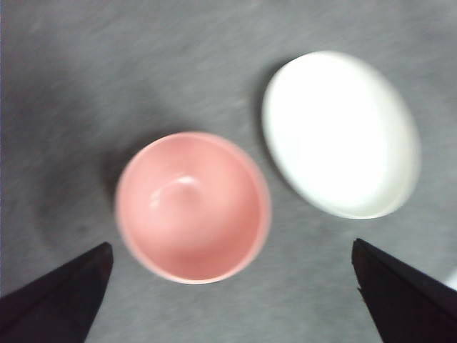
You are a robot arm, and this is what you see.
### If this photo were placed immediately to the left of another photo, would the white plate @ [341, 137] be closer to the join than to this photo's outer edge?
Yes

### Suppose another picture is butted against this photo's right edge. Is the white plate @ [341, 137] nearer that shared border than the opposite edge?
Yes

